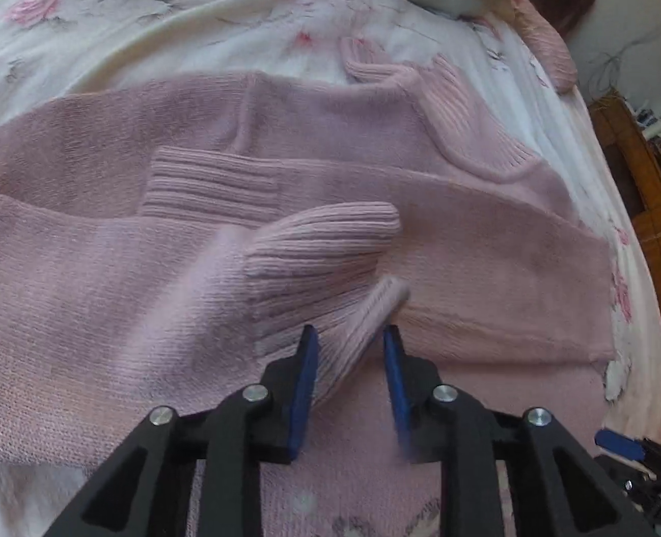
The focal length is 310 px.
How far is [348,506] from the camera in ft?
0.398

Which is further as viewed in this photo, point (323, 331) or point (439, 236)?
point (439, 236)

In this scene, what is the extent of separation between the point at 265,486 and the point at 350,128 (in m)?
0.189

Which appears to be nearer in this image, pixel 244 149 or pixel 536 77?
pixel 244 149

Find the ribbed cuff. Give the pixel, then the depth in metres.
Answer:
[212,185], 0.140 metres

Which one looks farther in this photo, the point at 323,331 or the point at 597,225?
the point at 597,225

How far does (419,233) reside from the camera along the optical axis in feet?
0.564

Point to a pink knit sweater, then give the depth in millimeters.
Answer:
(95, 282), 106 millimeters

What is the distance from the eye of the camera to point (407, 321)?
15.9 centimetres

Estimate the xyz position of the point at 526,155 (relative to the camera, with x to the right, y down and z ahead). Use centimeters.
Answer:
(17.0, -9.8, 22.2)

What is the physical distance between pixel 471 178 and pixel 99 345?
9.05 inches

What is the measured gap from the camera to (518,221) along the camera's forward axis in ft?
0.634

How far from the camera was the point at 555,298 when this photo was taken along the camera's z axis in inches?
8.29

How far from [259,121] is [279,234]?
83 millimetres

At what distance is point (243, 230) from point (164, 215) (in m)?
0.040

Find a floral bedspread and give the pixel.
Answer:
[146, 17]

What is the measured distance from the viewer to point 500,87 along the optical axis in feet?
1.107

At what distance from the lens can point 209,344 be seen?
11.0 centimetres

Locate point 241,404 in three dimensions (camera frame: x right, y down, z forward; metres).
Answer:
(-0.023, 0.035, 0.073)

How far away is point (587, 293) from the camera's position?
233 mm
